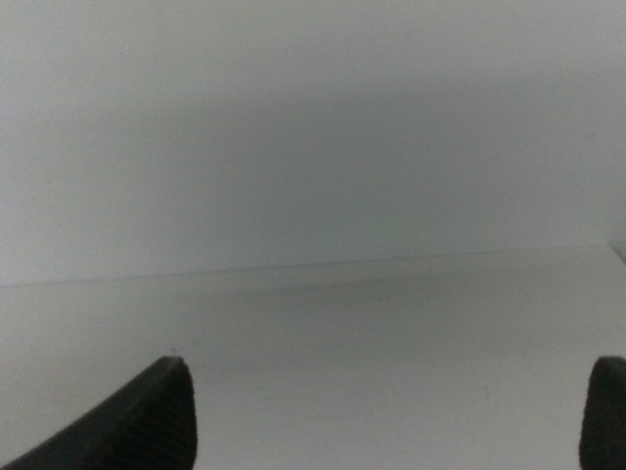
Input: Is the camera closer to the point at <331, 396> than to the point at <223, 61>?
Output: Yes.
Input: From the camera, how far is the point at <369, 270>?
Output: About 64.6 centimetres from the camera.
Input: What's the depth to the point at <555, 361>?
Output: 46.7 centimetres, roughly.
